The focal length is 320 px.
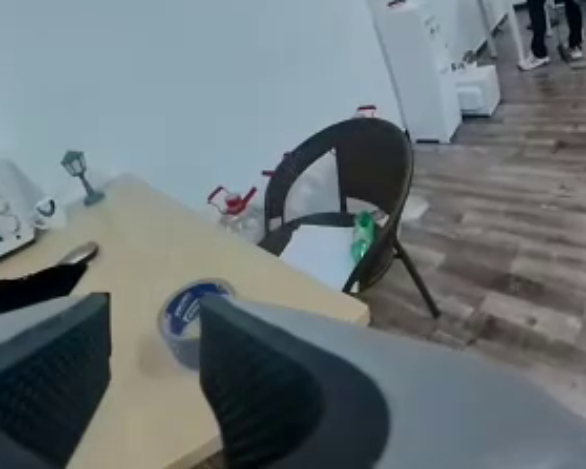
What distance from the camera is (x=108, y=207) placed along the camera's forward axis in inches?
31.27

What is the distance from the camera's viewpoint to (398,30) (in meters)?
1.765

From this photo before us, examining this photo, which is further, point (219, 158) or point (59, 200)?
point (219, 158)

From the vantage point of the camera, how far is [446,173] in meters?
1.833

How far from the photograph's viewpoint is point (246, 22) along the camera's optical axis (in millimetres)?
1203

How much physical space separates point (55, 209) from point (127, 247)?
0.369 meters

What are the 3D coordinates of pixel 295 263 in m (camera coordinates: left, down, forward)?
(-0.007, 0.087, 1.007)

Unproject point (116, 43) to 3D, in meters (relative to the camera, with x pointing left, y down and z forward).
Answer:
(0.588, -0.674, 0.863)

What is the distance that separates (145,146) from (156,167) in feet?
0.303

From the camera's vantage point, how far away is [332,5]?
153.4 centimetres

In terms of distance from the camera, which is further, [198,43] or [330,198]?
[330,198]

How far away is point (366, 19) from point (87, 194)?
1.846 metres

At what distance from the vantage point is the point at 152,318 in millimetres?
402

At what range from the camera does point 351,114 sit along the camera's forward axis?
176.8 centimetres

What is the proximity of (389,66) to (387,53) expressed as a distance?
83 mm

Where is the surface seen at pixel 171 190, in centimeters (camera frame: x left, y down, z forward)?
(45.7, -15.9, 116.3)

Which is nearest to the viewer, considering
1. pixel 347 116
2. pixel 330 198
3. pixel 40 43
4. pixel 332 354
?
pixel 332 354

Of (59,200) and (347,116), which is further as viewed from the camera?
(347,116)

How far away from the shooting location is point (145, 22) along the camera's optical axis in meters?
0.912

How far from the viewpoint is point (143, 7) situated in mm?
888

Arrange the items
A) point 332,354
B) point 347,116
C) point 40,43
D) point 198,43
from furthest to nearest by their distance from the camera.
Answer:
1. point 347,116
2. point 198,43
3. point 40,43
4. point 332,354

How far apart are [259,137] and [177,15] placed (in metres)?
0.635

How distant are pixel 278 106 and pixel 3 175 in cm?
117.6
